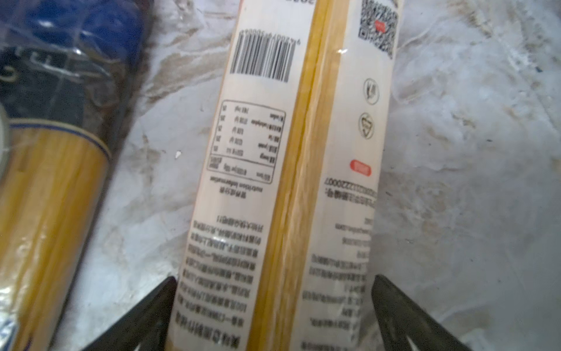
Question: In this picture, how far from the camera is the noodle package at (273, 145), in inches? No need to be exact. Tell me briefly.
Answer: The depth of the noodle package at (273, 145) is 3 in.

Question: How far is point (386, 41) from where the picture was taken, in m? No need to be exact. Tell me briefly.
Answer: The distance between the lens and point (386, 41) is 0.09 m.

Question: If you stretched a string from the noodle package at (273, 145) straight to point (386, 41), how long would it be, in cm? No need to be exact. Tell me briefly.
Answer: The 3D distance between the noodle package at (273, 145) and point (386, 41) comes to 7 cm.

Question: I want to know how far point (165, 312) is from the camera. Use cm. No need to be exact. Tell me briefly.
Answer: Along the camera's viewing axis, point (165, 312) is 8 cm out.

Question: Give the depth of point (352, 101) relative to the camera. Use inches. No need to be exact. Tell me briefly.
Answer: The range from the camera to point (352, 101) is 3 in.

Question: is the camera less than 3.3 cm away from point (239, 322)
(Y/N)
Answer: N

